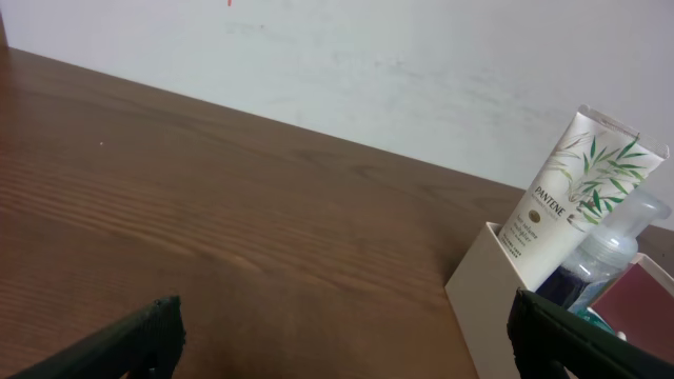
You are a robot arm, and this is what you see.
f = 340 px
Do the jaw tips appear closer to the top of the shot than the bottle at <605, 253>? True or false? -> False.
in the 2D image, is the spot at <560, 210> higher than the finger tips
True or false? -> True.
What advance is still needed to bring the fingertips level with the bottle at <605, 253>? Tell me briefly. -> About 155 mm.
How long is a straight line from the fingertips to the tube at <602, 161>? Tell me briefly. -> 233 mm in a straight line.
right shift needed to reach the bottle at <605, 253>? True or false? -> True.
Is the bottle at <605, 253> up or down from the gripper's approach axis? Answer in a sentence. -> It's down.
